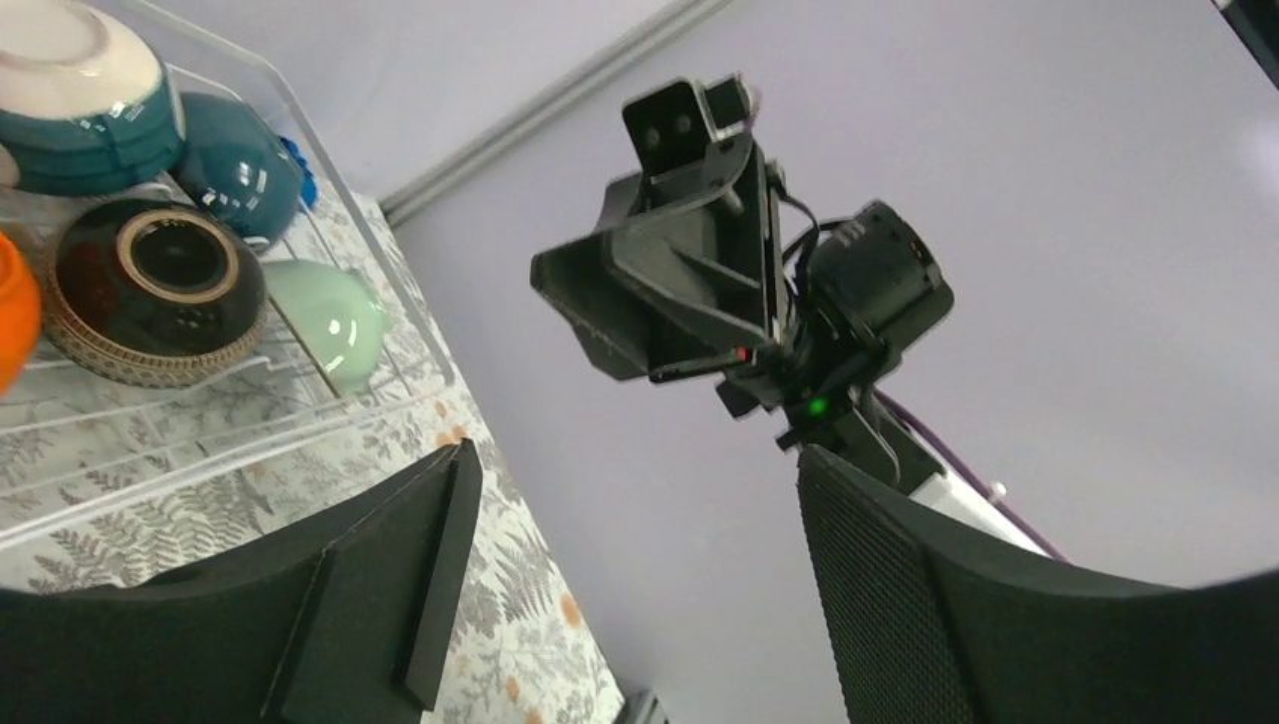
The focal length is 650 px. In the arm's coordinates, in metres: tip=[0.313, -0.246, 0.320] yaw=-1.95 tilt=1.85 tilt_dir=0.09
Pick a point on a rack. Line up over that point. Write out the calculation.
Rack: at (109, 444)
Where the gripper would land: below the picture
Gap right in the picture ≈ -0.083 m
Gap up in the picture ≈ 0.200 m
Picture right, in the arm's axes = (cos(yaw), sin(yaw)) = (cos(-1.95), sin(-1.95)) = (-0.370, -0.929)
Picture up, in the arm's axes = (-sin(yaw), cos(yaw)) = (0.929, -0.370)
Move = gap right × picture right + gap up × picture up = -0.083 × (-0.370, -0.929) + 0.200 × (0.929, -0.370) = (0.217, 0.003) m
New position = tip + move = (0.313, -0.246) + (0.217, 0.003) = (0.530, -0.243) m
Length of the move = √(0.217² + 0.003²) = 0.217 m
Lined up before the move (within 0.02 m)? 0.217 ≥ 0.02, so no
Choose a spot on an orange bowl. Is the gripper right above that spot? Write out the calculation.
Orange bowl: at (20, 293)
Where the gripper would land: below the picture
Gap right in the picture ≈ -0.151 m
Gap up in the picture ≈ 0.147 m
Picture right, in the arm's axes = (cos(yaw), sin(yaw)) = (cos(-1.95), sin(-1.95)) = (-0.370, -0.929)
Picture up, in the arm's axes = (-sin(yaw), cos(yaw)) = (0.929, -0.370)
Move = gap right × picture right + gap up × picture up = -0.151 × (-0.370, -0.929) + 0.147 × (0.929, -0.370) = (0.192, 0.086) m
New position = tip + move = (0.313, -0.246) + (0.192, 0.086) = (0.505, -0.160) m
Length of the move = √(0.192² + 0.086²) = 0.210 m
Lined up (within 0.02 m)? 0.210 ≥ 0.02, so no
